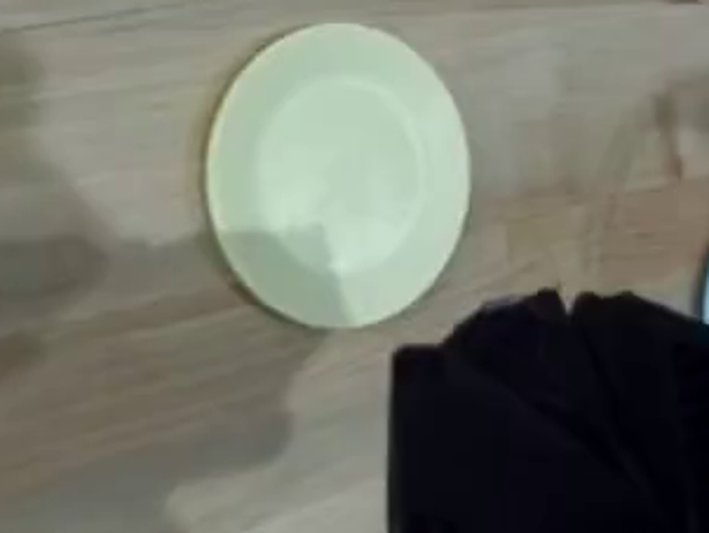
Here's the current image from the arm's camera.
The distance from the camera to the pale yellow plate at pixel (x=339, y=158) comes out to 33 cm.
